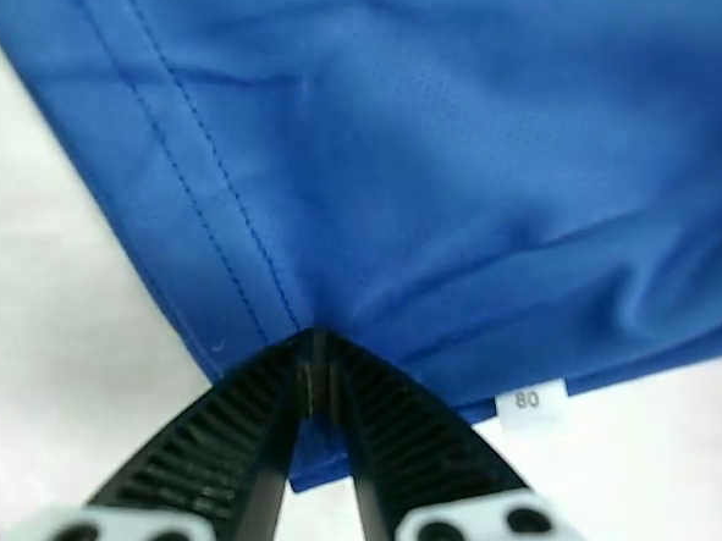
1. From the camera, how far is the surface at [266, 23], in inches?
about 3.9 inches
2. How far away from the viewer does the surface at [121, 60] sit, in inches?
about 4.0 inches
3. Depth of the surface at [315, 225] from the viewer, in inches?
about 4.5 inches
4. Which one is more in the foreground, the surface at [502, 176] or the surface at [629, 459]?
the surface at [502, 176]
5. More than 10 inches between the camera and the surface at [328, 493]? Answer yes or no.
no
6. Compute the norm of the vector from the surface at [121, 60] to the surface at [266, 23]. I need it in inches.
about 1.1 inches
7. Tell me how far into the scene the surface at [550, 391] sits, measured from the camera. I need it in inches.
about 4.9 inches
